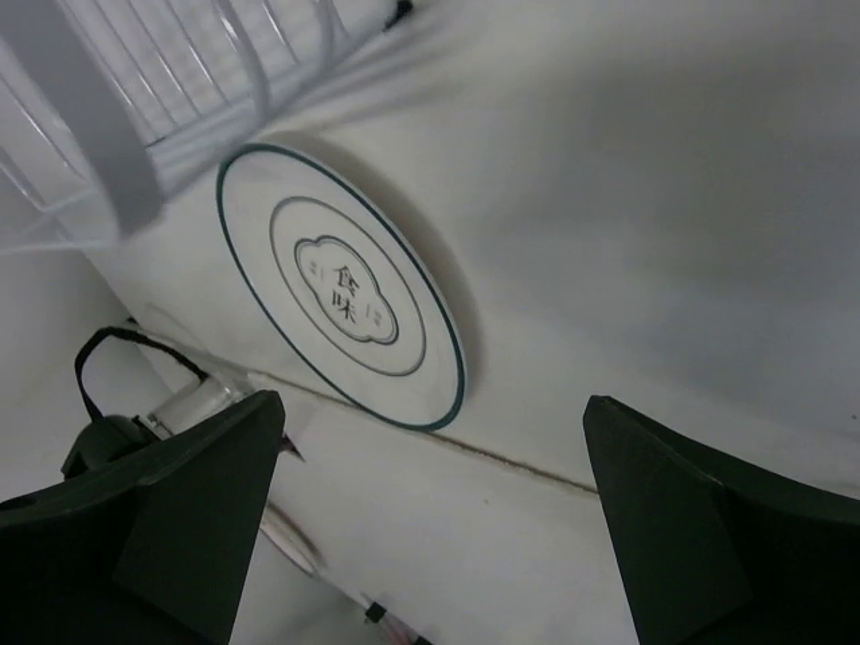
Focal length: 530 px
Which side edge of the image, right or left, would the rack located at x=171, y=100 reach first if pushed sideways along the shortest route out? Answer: Left.
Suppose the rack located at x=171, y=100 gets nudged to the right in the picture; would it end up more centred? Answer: Yes.
